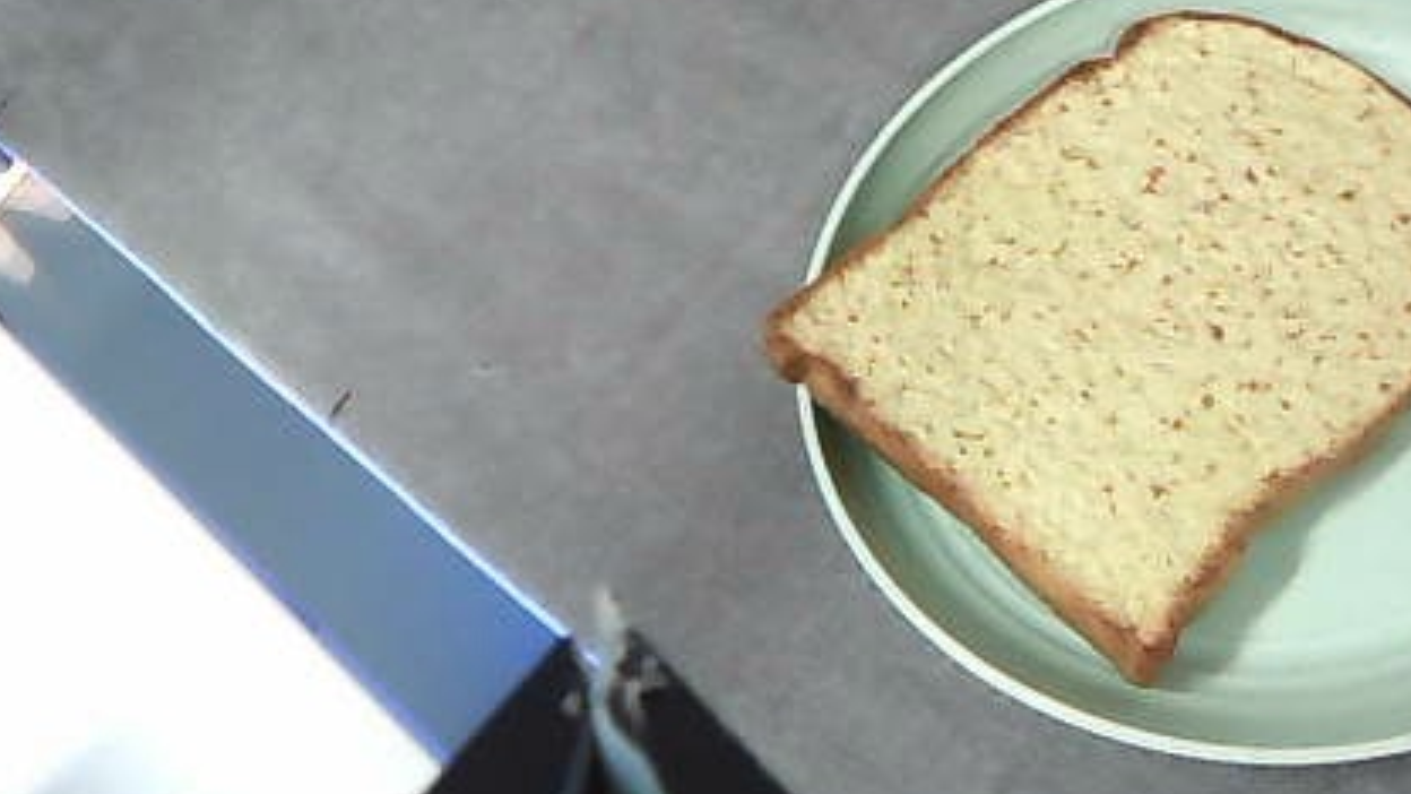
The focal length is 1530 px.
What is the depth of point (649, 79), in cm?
46.0
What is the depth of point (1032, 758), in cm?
33.9
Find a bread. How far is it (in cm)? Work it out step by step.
Location: (1205, 262)
Opposite edges: (951, 510), (1358, 69)
Span in pixels = √((1358 − 951)² + (510 − 69)²) = 600 px
Physical span ≈ 14.0 cm
Distance = focal length × physical span ÷ span in pixels = 1530 × 14.0 ÷ 600 = 35.7 cm
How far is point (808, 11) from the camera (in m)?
0.447
